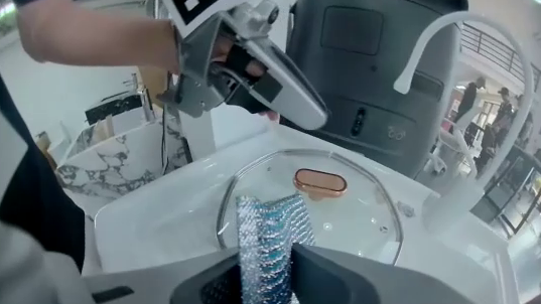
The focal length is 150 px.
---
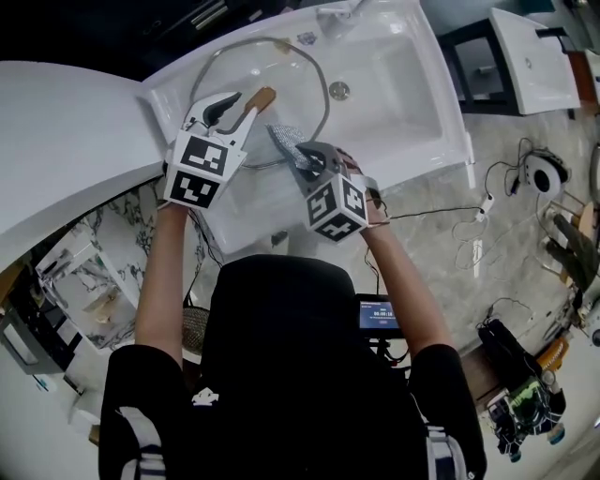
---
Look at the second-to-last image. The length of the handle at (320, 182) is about 7cm.
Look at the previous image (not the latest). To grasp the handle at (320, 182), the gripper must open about 4cm.
